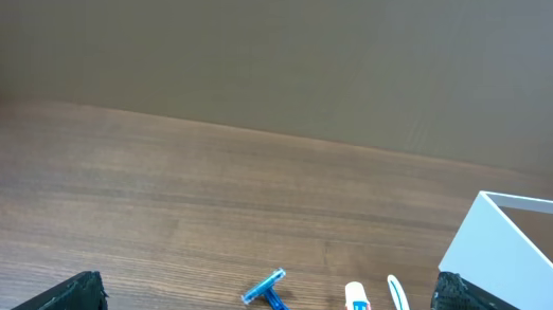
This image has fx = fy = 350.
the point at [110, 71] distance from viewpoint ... 58.4 cm
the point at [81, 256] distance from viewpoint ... 30.7 cm
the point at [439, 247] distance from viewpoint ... 40.9 cm
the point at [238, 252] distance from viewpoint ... 34.7 cm
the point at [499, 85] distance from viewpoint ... 58.9 cm
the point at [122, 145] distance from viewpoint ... 50.2 cm
